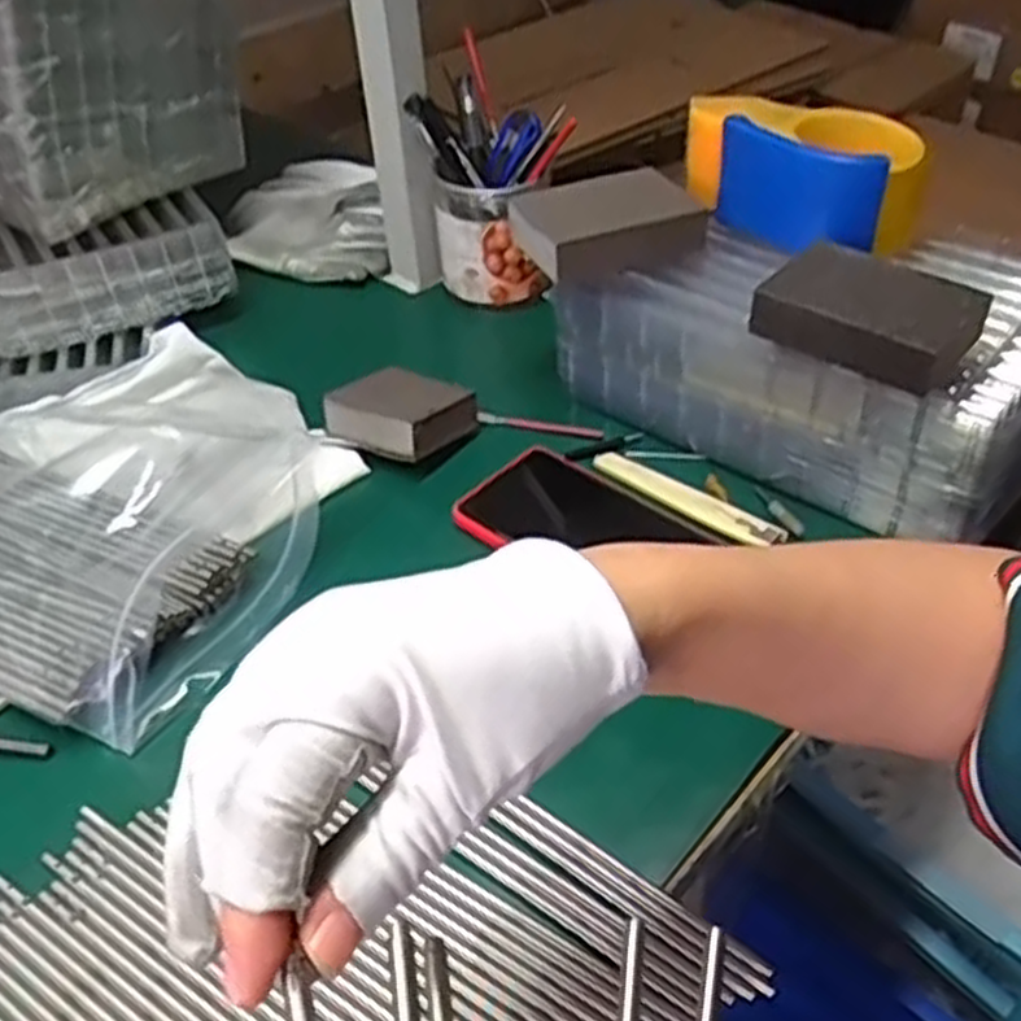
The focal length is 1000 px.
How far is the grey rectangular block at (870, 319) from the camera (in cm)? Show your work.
Opposite edges: (766, 279), (968, 352)
Physical size: about 11.1 cm
Size in the image = sqrt((968 - 766)^2 + (352 - 279)^2) = 215 px
Distance from the camera = focal length * physical size / size in the image = 1000 * 11.1 / 215 = 51.6 cm
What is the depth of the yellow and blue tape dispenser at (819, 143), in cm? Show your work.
Opposite edges: (684, 160), (923, 189)
Physical size: about 14.4 cm
Size in the image = sqrt((923 - 684)^2 + (189 - 160)^2) = 241 px
Distance from the camera = focal length * physical size / size in the image = 1000 * 14.4 / 241 = 59.8 cm
